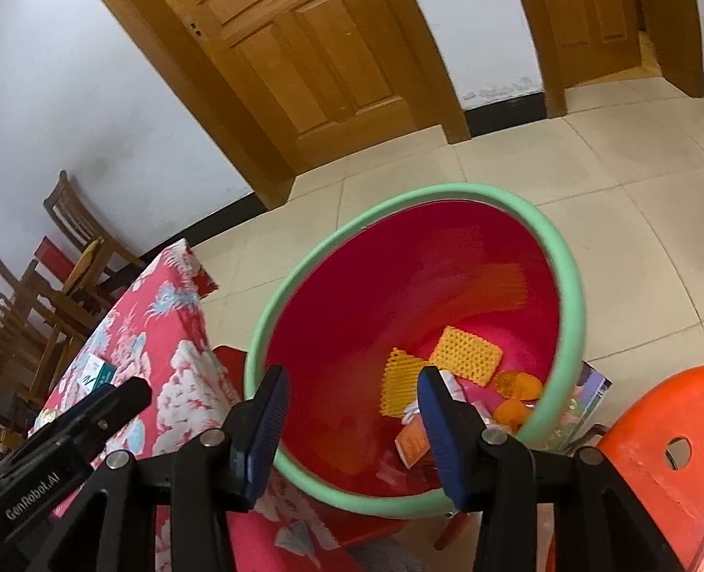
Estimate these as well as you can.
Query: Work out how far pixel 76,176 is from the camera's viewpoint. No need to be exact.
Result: That's 136 centimeters.
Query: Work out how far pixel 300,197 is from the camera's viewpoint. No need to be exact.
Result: That's 151 centimeters.
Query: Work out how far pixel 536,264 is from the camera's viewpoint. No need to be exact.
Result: That's 21 centimeters.
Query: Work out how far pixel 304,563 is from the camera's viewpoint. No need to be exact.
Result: That's 15 centimeters.
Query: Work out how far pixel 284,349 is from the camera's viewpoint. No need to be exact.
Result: That's 29 centimeters.
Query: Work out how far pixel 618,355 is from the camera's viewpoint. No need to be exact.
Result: That's 54 centimeters.
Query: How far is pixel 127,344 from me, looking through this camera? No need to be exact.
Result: About 35 centimeters.
